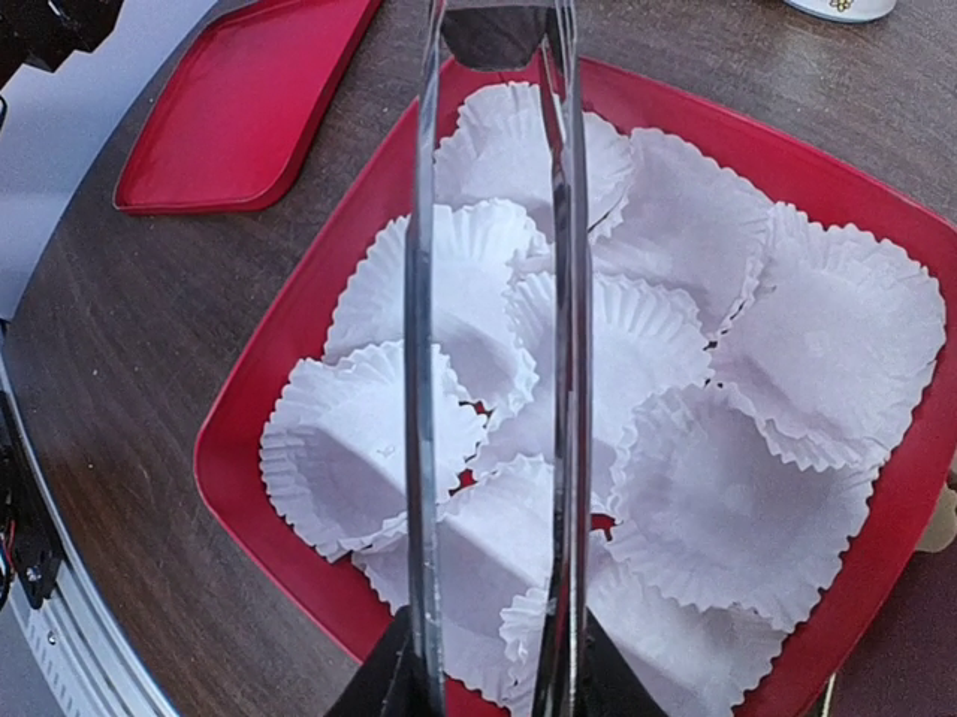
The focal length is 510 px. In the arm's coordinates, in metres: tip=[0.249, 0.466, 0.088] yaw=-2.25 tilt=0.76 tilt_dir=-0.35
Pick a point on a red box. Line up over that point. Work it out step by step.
Red box: pixel (785, 168)
Spot straight below the gripper: (541, 590)
Offset right in the picture ≈ 0.084 m
Offset up in the picture ≈ 0.114 m
Picture right, in the arm's axes = (cos(yaw), sin(yaw)) = (cos(-2.25), sin(-2.25)) = (-0.628, -0.778)
Picture up, in the arm's axes = (-sin(yaw), cos(yaw)) = (0.778, -0.628)
Move = offset right × picture right + offset up × picture up = 0.084 × (-0.628, -0.778) + 0.114 × (0.778, -0.628) = (0.036, -0.137) m
Target = tip + move = (0.249, 0.466) + (0.036, -0.137) = (0.285, 0.329) m
Length of the move = √(0.036² + (-0.137)²) = 0.142 m
Already lined up (within 0.02 m)? 0.142 ≥ 0.02, so no
